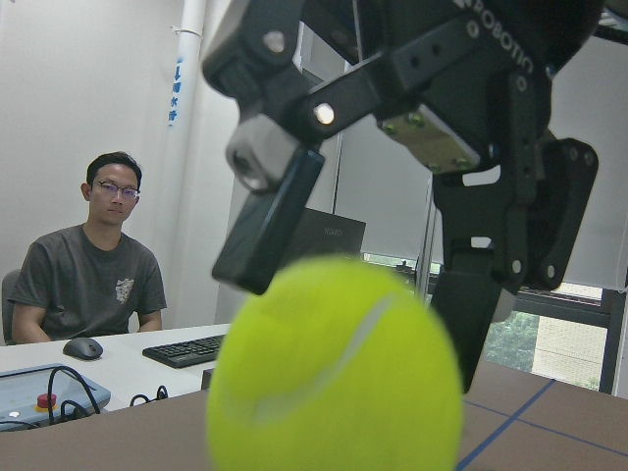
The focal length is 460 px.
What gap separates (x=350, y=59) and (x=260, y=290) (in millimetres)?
92

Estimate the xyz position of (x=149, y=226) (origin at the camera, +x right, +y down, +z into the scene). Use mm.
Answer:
(-934, -64, 2588)

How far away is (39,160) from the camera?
212.6 cm

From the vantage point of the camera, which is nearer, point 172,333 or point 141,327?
point 172,333

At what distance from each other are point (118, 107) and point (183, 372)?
176.2cm

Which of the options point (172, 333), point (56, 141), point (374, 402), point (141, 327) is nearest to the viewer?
point (374, 402)

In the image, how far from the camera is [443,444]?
0.389 feet

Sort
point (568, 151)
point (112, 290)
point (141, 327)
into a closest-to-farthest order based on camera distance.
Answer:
point (568, 151) → point (112, 290) → point (141, 327)

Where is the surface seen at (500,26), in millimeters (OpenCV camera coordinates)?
(57, -64, 138)

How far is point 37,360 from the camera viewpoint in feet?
3.501

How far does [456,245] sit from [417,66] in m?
0.070

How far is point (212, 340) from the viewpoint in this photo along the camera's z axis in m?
1.391

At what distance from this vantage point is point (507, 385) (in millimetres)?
1038

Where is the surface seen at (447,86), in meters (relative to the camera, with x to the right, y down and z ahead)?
(0.038, -0.042, 0.128)

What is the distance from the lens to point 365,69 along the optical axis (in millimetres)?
116

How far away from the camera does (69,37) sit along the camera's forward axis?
216.8 centimetres

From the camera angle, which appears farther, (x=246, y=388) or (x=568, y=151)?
(x=568, y=151)

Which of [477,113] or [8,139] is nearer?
[477,113]

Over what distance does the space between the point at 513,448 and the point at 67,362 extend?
3.204ft

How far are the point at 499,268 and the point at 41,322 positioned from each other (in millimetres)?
1637

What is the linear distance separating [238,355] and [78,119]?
2482mm

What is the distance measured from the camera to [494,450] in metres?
0.682

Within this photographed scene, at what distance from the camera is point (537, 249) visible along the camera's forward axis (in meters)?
0.157
